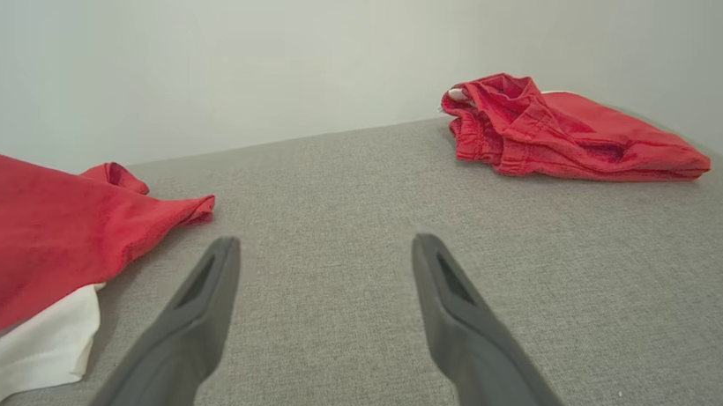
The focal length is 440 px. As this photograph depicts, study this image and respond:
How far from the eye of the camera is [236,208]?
0.335 meters

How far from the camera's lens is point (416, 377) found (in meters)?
0.197

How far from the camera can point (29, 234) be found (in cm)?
22.6

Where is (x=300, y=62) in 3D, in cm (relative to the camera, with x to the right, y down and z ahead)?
(-8.3, -19.0, 59.8)

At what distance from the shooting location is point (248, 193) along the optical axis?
0.356m

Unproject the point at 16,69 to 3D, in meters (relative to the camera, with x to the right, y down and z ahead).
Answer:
(-0.456, -0.178, 0.554)

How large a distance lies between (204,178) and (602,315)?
0.331m

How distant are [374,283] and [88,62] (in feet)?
1.760

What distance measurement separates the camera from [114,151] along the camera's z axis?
24.26 inches

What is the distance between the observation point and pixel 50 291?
0.718 feet

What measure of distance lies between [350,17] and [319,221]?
0.375 m

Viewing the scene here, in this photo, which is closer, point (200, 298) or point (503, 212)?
point (200, 298)

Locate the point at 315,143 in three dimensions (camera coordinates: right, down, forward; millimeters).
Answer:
(-48, -61, 454)

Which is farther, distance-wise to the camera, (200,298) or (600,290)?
(600,290)

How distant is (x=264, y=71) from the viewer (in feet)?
1.959

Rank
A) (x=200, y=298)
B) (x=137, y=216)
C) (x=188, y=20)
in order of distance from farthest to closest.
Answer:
(x=188, y=20), (x=137, y=216), (x=200, y=298)

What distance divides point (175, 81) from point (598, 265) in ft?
1.817

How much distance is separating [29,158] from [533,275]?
692mm

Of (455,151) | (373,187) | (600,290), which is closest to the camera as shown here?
(600,290)

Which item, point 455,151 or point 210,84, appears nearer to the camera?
point 455,151

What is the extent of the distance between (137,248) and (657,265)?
0.312 meters

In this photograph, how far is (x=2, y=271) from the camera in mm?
206

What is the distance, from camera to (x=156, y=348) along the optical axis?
0.073 metres
